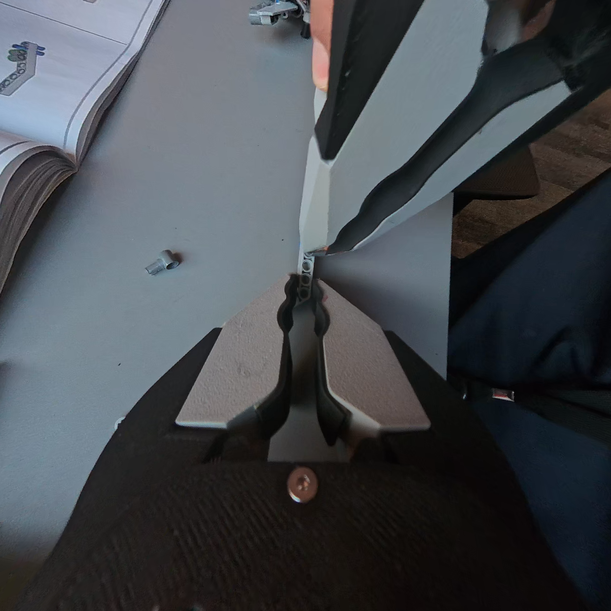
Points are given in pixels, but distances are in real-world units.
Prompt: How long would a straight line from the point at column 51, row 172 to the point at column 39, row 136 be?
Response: In the real scene, the point at column 51, row 172 and the point at column 39, row 136 are separated by 0.028 m, point to point.

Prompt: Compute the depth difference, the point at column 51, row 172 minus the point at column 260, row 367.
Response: Taking the point at column 260, row 367 as the reference, the point at column 51, row 172 is farther away by 0.051 m.

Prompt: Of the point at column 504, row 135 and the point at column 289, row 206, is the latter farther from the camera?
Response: yes

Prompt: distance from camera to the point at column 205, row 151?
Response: From the viewpoint of this photo, the point at column 205, row 151 is 0.163 m away.

